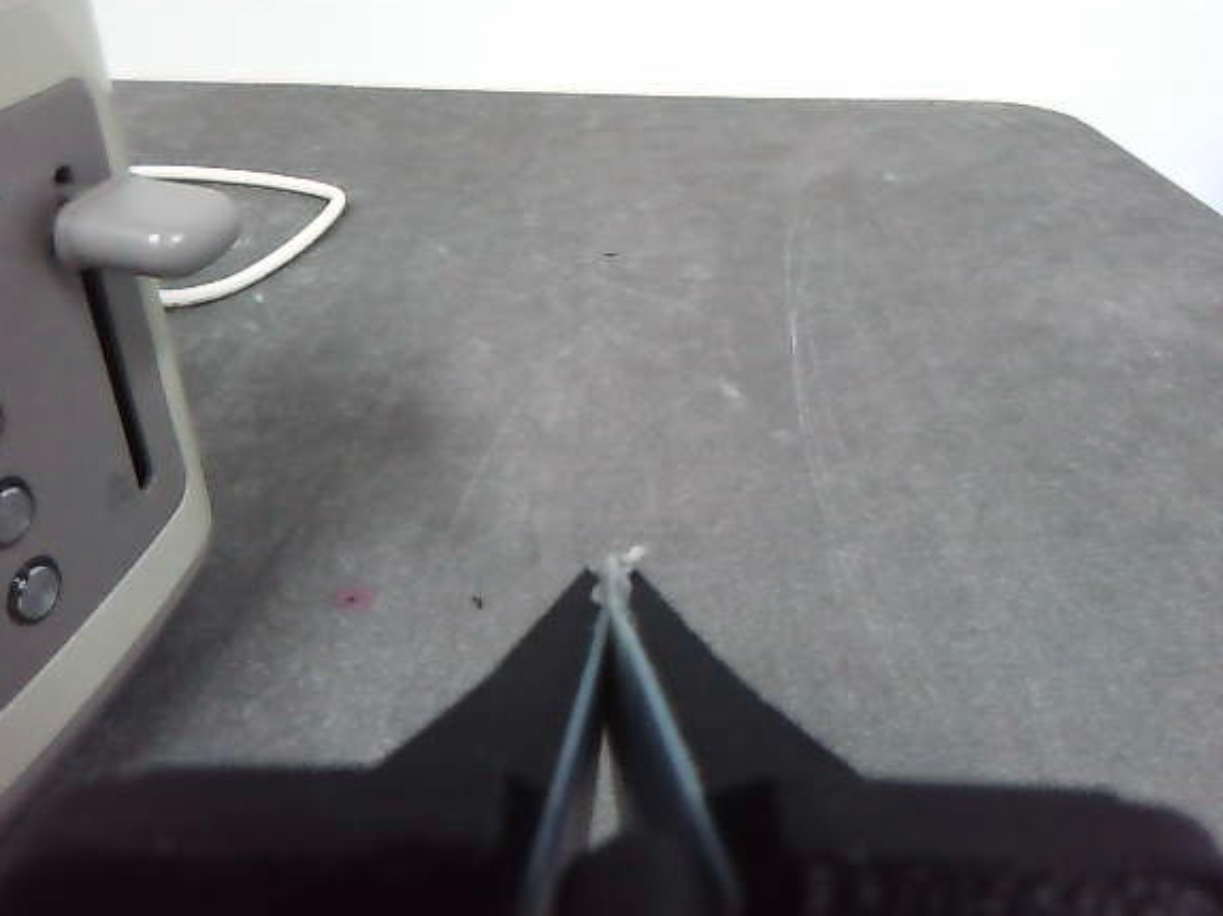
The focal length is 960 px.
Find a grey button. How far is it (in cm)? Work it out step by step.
Location: (35, 591)
Opposite edges: (35, 561), (35, 620)
Size in pixels = 620 - 561 = 59 px
Physical size ~ 1.3 cm
Distance = focal length * physical size / size in pixels = 960 * 1.3 / 59 = 21.2 cm
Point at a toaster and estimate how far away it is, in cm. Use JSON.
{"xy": [71, 516], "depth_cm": 20.7}
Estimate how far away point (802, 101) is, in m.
0.74
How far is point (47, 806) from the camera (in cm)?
22.4
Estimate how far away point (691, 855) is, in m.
0.08
